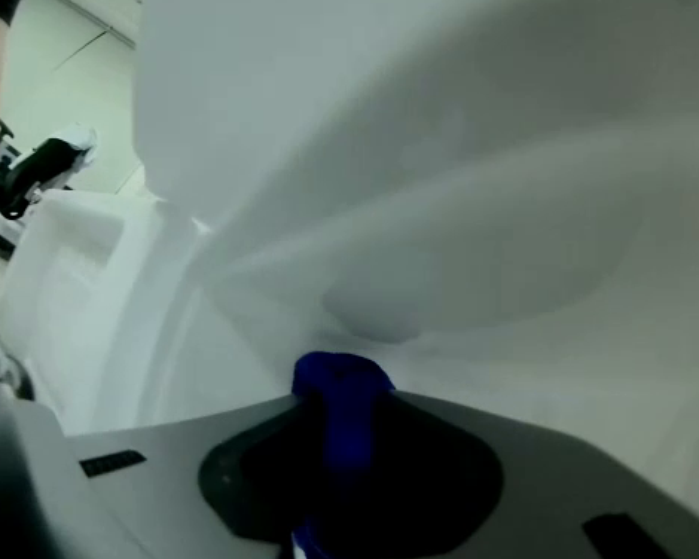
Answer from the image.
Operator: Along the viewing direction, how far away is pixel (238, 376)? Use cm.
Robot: 9
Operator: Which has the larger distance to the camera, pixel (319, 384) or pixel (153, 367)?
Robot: pixel (319, 384)
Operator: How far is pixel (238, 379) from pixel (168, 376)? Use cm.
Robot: 3
